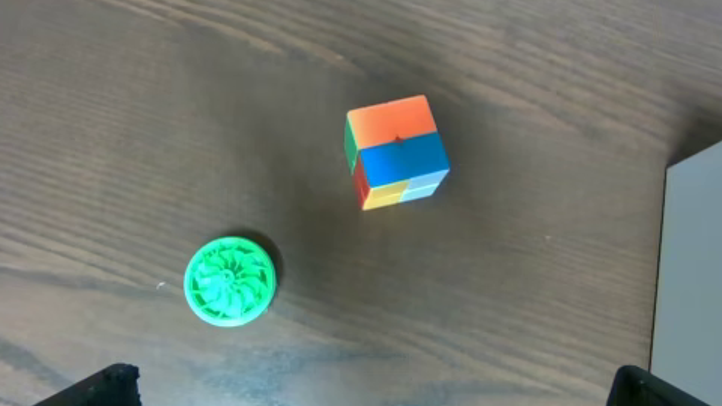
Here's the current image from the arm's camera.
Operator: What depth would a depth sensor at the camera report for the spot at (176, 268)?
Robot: 11.9 inches.
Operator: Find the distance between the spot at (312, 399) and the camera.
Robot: 11.3 inches.
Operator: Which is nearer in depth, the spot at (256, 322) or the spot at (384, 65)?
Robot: The spot at (256, 322).
